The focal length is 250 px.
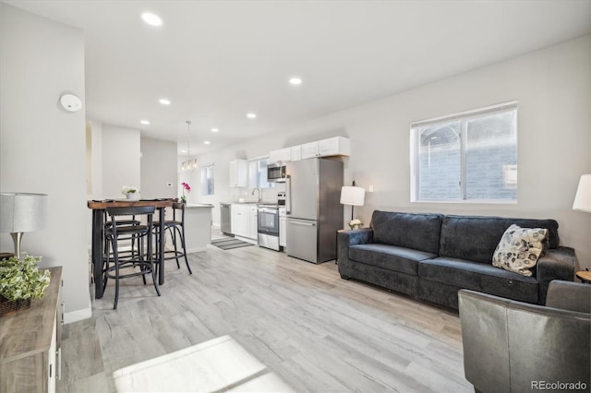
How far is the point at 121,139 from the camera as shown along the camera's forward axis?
5.95 meters

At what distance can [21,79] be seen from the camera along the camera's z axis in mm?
2117

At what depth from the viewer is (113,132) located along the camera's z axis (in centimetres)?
585

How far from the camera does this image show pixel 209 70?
327 centimetres

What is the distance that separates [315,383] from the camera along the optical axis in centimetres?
162

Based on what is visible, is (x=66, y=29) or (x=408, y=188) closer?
(x=66, y=29)

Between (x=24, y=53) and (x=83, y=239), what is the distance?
5.42 feet

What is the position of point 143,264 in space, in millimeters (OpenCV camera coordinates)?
(-1888, 844, 3164)

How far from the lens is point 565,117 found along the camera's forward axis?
262 cm

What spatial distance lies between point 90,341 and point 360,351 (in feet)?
7.06

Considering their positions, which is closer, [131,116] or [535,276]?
[535,276]

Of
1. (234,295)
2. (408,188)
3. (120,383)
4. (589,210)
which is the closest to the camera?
(120,383)

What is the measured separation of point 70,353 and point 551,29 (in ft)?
16.4

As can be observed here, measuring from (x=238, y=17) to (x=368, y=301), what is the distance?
315 cm

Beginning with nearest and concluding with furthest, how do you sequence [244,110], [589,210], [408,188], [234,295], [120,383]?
[120,383] < [589,210] < [234,295] < [408,188] < [244,110]

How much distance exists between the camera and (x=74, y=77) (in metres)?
2.32

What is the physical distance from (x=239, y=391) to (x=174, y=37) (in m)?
3.09

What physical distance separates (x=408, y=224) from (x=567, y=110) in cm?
197

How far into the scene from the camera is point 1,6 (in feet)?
6.83

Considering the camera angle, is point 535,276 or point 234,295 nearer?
point 535,276

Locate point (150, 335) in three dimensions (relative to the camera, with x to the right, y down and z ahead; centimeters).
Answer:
(-123, 118, 216)

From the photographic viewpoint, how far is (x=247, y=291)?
3.13 meters

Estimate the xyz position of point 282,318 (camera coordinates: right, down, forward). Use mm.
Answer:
(-129, 1177, 2449)
